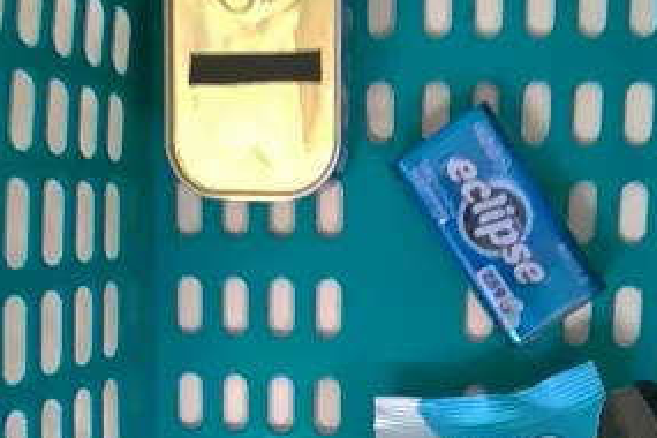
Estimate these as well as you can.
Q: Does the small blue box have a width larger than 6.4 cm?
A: nope
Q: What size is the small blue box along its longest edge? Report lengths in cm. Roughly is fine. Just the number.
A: 8
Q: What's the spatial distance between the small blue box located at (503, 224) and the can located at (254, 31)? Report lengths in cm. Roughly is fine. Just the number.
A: 10
